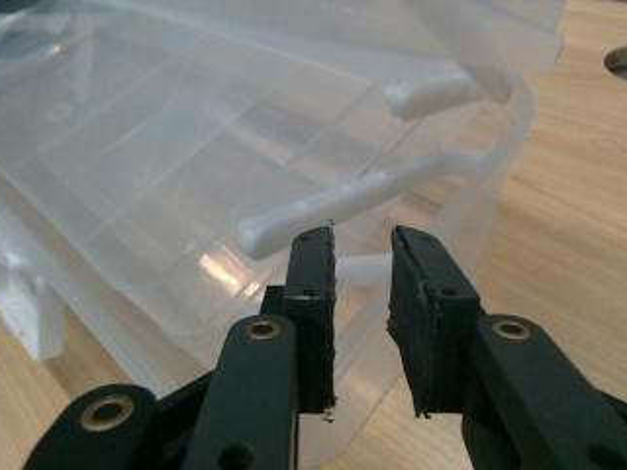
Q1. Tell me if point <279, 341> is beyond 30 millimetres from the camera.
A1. Yes

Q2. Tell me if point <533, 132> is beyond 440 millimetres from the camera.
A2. No

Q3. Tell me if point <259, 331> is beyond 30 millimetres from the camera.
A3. Yes

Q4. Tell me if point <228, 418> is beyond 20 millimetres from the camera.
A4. Yes

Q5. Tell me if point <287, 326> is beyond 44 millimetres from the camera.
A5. Yes

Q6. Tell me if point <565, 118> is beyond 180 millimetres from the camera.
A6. Yes

